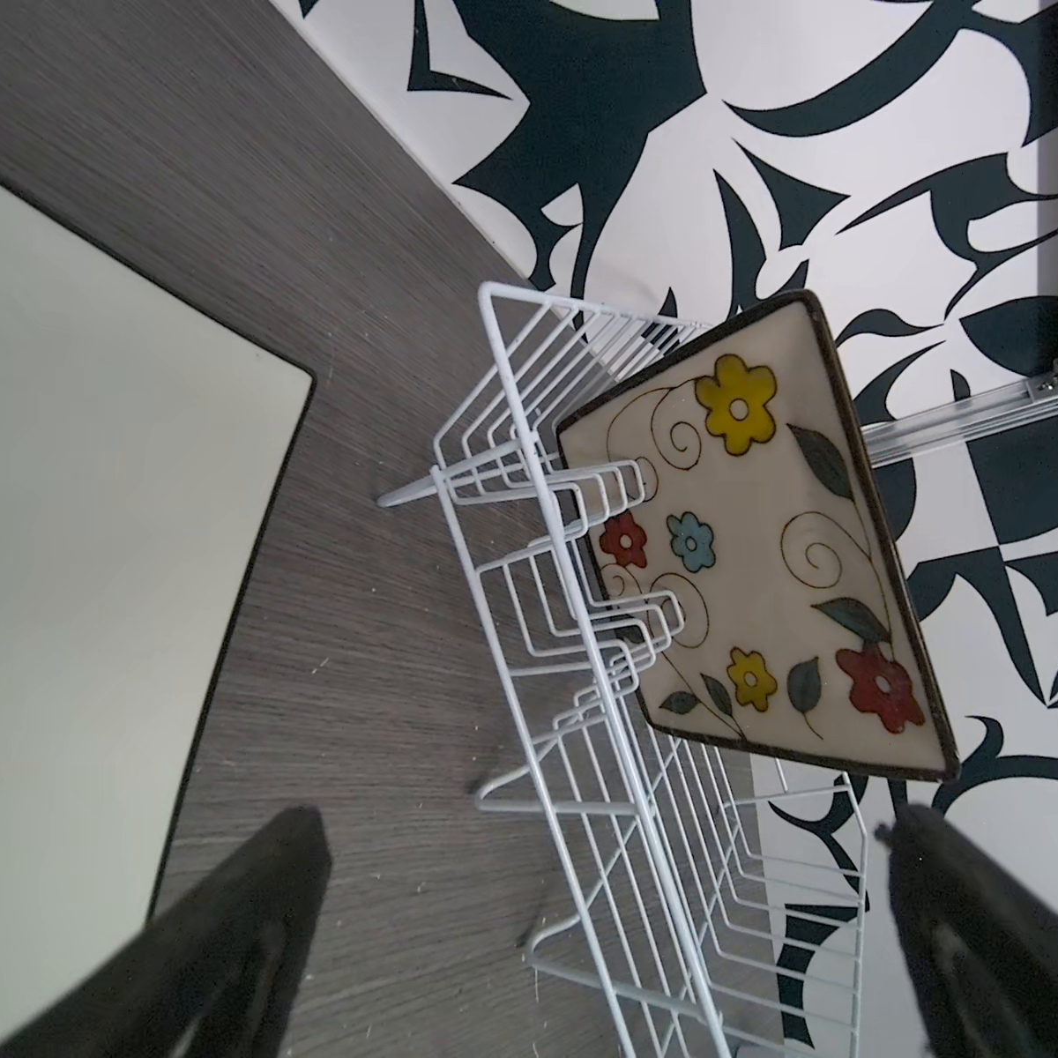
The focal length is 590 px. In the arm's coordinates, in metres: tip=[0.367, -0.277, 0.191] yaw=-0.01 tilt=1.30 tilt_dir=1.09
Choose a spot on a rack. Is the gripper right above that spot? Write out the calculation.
Rack: at (644, 821)
Spot straight below the gripper: (74, 880)
Error right in the picture ≈ 0.133 m
Error up in the picture ≈ 0.019 m
Picture right, in the arm's axes = (cos(yaw), sin(yaw)) = (cos(-0.01), sin(-0.01)) = (1.000, -0.010)
Picture up, in the arm's axes = (-sin(yaw), cos(yaw)) = (0.010, 1.000)
Move = error right × picture right + error up × picture up = 0.133 × (1.000, -0.010) + 0.019 × (0.010, 1.000) = (0.133, 0.018) m
Goal = tip + move = (0.367, -0.277) + (0.133, 0.018) = (0.500, -0.259) m
Distance to move = √(0.133² + 0.018²) = 0.134 m
Lined up (within 0.02 m)? 0.134 ≥ 0.02, so no
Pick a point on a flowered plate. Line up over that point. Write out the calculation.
Flowered plate: at (792, 670)
Spot straight below the gripper: (74, 880)
Error right in the picture ≈ 0.225 m
Error up in the picture ≈ 0.091 m
Picture right, in the arm's axes = (cos(yaw), sin(yaw)) = (cos(-0.01), sin(-0.01)) = (1.000, -0.010)
Picture up, in the arm's axes = (-sin(yaw), cos(yaw)) = (0.010, 1.000)
Move = error right × picture right + error up × picture up = 0.225 × (1.000, -0.010) + 0.091 × (0.010, 1.000) = (0.226, 0.089) m
Goal = tip + move = (0.367, -0.277) + (0.226, 0.089) = (0.593, -0.188) m
Distance to move = √(0.226² + 0.089²) = 0.243 m
Already lined up (within 0.02 m)? 0.243 ≥ 0.02, so no
